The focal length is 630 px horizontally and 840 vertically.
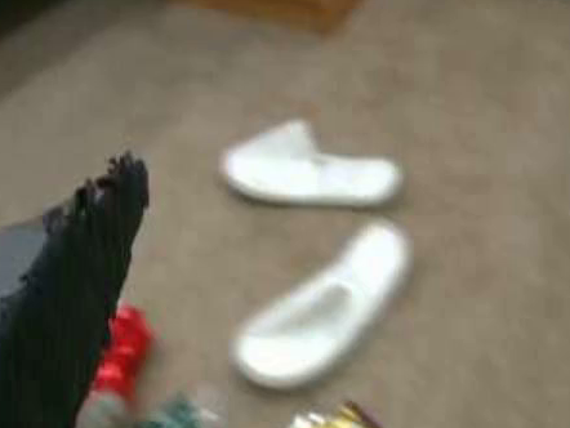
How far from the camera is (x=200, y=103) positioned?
1.132 m

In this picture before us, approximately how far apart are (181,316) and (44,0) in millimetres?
910

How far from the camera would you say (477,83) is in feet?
3.710

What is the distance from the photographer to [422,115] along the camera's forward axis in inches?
42.05

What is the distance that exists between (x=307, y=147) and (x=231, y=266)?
0.188 m

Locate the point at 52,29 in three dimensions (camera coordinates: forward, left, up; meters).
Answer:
(1.358, 0.484, 0.292)

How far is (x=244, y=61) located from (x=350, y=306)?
591 millimetres

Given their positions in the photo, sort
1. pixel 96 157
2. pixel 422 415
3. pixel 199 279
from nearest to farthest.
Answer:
pixel 422 415 < pixel 199 279 < pixel 96 157

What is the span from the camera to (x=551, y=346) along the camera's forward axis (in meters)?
0.717

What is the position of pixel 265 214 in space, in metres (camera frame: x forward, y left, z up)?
(0.913, 0.026, -0.001)

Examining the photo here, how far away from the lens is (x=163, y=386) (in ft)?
2.370

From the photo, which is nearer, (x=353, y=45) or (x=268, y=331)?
(x=268, y=331)

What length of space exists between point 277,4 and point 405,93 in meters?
0.344

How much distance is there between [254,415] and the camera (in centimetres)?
68.5

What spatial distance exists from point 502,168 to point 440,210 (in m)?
0.141

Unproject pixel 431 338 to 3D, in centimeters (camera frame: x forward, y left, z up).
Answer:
(73.7, -17.6, -11.2)

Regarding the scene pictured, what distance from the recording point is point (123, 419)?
2.208 ft

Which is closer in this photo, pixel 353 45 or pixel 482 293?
pixel 482 293

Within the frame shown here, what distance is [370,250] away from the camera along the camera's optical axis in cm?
80.4

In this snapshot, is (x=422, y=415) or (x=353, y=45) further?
(x=353, y=45)

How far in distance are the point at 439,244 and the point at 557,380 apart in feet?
0.724

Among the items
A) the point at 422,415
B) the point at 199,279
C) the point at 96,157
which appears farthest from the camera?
the point at 96,157

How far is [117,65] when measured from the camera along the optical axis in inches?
48.91
